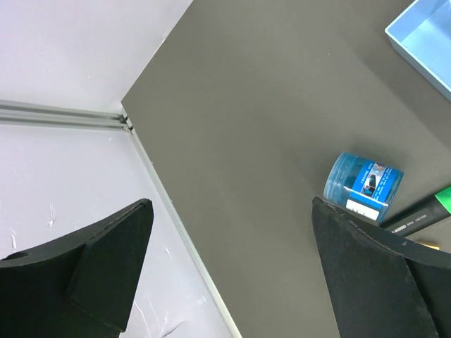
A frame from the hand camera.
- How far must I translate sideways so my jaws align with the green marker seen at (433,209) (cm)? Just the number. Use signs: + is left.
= -23.2
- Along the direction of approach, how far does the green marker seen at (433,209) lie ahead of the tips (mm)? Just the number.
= 87
